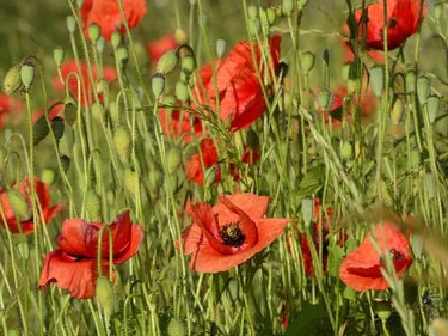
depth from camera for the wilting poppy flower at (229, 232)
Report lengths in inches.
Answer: approximately 36.6 in
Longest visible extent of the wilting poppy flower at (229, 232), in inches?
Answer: approximately 2.5 in
